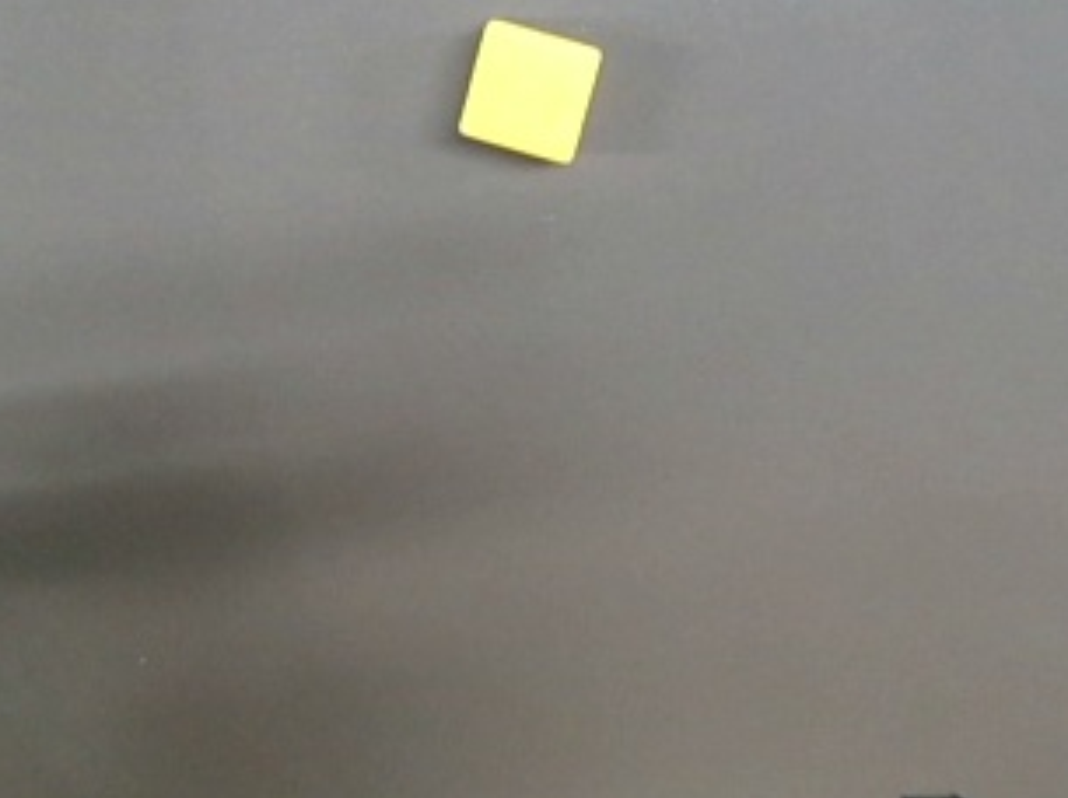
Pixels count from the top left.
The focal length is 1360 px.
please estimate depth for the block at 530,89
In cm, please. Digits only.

58.6

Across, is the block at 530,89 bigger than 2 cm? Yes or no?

yes

